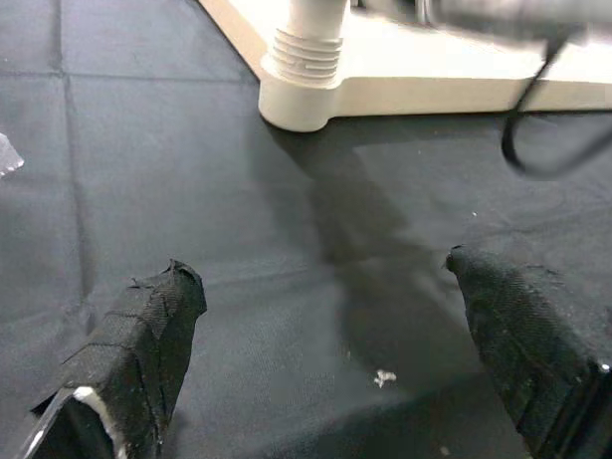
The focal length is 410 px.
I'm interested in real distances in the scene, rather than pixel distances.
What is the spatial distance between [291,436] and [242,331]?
53mm

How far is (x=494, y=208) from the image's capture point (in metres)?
0.32

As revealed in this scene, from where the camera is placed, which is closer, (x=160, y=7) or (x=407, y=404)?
(x=407, y=404)

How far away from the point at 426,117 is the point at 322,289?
247 millimetres

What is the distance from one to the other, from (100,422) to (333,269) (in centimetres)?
18.2

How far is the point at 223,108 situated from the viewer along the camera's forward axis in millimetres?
333

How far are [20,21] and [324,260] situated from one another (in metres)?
0.36

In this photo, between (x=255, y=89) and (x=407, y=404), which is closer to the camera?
(x=407, y=404)

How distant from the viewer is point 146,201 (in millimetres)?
243

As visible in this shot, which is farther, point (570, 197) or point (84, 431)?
point (570, 197)

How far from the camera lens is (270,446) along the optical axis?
16.3 centimetres

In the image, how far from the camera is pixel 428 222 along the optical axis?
289 millimetres

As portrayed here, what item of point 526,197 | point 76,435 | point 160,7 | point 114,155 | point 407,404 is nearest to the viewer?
point 76,435

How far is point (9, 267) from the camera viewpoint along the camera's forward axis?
19.2cm

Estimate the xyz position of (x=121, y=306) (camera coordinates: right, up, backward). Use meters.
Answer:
(-0.036, -0.015, -0.078)

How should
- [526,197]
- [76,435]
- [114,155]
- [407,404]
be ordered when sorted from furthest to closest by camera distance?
[526,197] > [114,155] > [407,404] > [76,435]

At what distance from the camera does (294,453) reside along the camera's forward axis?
16.4 centimetres

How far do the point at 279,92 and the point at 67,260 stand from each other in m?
0.18

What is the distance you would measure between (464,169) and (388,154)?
0.07 metres

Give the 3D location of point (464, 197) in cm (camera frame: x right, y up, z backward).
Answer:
(12.5, 2.5, -31.9)

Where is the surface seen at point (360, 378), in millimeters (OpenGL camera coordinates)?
(26, -71, -193)

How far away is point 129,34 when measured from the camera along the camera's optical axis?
15.80 inches

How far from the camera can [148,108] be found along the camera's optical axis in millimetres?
315
